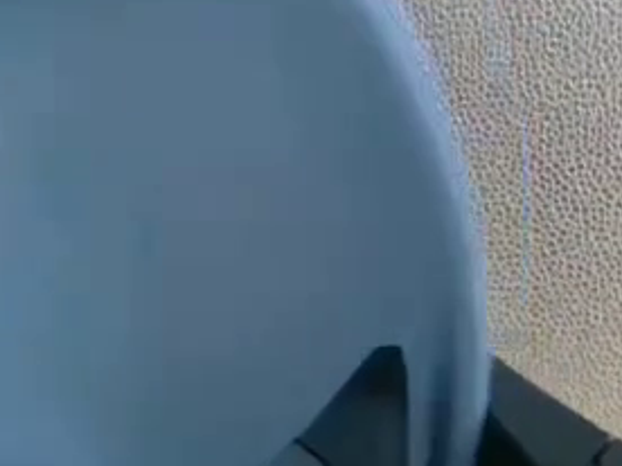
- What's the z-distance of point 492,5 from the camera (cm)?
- Around 14.5 centimetres
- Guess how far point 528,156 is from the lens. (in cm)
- Around 14.7 centimetres
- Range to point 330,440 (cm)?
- Around 7.5 centimetres
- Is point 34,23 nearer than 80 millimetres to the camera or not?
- No
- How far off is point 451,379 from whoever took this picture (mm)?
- Around 94 millimetres
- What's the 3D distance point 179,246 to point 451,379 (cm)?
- Around 5.9 centimetres
